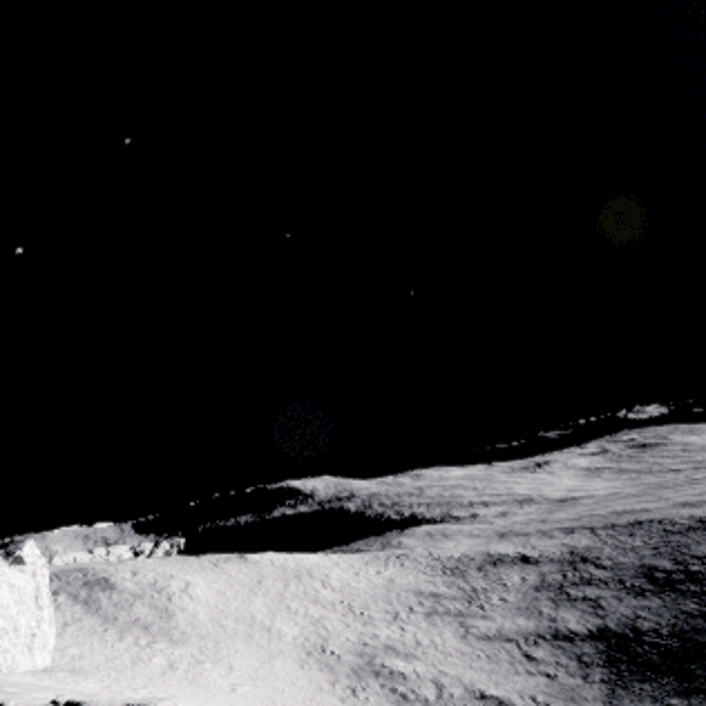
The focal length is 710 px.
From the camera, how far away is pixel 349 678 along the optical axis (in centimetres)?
5776

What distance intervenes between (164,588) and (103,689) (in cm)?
2971

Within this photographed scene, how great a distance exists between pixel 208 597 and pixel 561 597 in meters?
35.0

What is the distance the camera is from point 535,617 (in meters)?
69.1

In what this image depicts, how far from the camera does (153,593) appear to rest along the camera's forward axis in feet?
235

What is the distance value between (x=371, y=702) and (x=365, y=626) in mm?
16191

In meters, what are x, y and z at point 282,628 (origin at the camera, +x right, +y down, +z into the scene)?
(-5.30, 24.63, 67.34)

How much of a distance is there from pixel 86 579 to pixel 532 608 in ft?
141

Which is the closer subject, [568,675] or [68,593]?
[568,675]

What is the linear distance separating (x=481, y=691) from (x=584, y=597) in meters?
22.1

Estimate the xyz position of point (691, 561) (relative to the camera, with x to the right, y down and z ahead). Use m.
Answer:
(37.81, 23.50, 74.75)

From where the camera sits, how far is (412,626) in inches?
2741

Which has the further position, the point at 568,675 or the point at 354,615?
the point at 354,615

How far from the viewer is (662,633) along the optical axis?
194 ft

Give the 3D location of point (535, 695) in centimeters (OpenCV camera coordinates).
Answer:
(1417, 2593, 5353)

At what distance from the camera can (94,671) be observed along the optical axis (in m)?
50.5

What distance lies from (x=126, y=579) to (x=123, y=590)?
3626mm

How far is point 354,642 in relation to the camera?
65409 mm

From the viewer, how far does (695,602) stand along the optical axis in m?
63.1

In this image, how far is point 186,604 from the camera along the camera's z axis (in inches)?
2750
